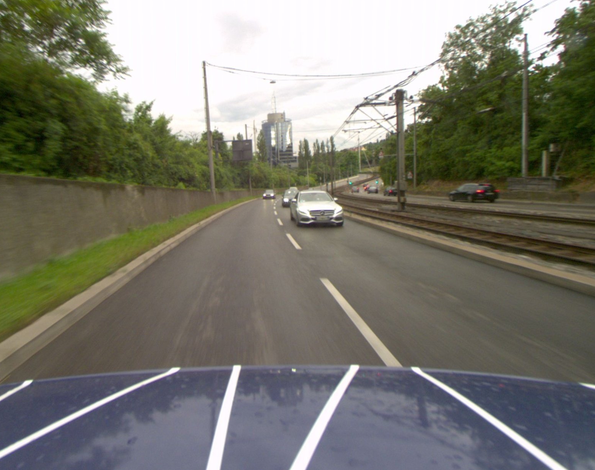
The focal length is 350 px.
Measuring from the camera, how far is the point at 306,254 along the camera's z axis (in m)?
9.00

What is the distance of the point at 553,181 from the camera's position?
26.4 meters

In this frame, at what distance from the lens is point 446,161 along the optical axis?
42.2 metres

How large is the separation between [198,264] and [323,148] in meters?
38.8

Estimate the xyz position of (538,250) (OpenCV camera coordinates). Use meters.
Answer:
(6.08, 0.29, 10.49)

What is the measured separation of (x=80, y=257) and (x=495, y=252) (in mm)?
9586

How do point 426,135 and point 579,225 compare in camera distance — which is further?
point 426,135

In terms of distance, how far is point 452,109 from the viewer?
40996mm

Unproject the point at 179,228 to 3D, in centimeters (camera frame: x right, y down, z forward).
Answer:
(-435, -23, 1214)

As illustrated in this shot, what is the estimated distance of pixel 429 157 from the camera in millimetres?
47265

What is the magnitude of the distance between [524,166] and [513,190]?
2414 millimetres

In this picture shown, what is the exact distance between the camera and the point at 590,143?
2647 cm

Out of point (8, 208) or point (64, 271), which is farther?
point (64, 271)

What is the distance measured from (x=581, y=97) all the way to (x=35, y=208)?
1010 inches

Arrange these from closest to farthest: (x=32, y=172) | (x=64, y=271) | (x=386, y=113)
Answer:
(x=64, y=271)
(x=32, y=172)
(x=386, y=113)

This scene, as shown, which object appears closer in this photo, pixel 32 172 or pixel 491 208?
pixel 32 172

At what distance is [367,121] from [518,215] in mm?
8447

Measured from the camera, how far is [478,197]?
28498mm

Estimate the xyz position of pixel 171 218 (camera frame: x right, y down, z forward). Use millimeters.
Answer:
(-5583, -670, 14433)

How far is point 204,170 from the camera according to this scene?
26.9 m

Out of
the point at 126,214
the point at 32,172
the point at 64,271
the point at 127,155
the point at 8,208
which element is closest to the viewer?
the point at 8,208

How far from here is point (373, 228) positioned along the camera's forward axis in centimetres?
1364

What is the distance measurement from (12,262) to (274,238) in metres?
7.62
